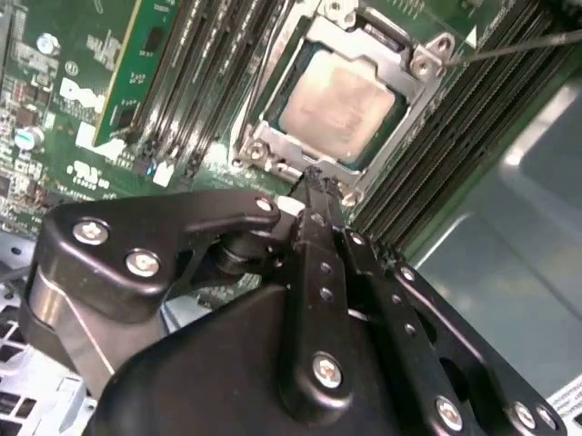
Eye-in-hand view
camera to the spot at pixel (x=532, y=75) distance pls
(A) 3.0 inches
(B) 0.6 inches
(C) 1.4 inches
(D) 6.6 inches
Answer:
(D) 6.6 inches
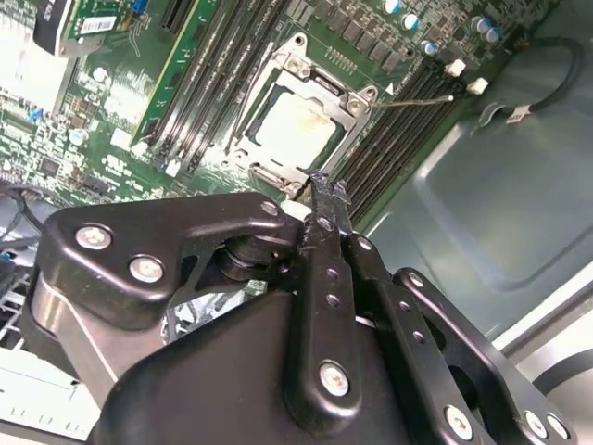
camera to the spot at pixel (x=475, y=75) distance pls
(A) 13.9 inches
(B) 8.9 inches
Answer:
(B) 8.9 inches
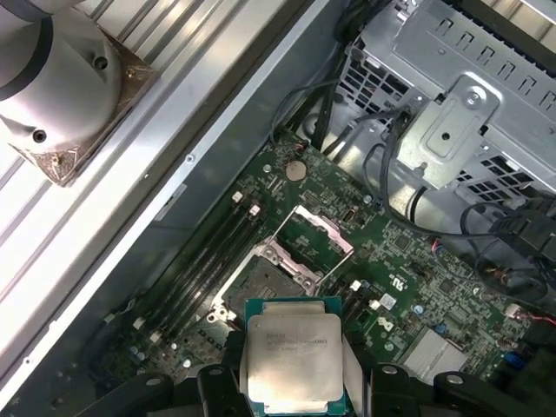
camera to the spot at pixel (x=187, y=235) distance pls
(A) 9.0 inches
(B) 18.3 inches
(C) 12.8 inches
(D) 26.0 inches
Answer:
(C) 12.8 inches
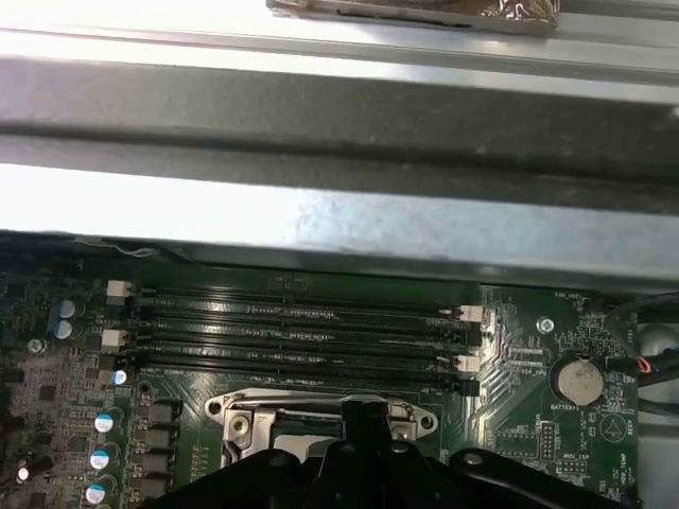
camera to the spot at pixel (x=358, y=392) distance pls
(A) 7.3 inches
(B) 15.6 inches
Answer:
(A) 7.3 inches
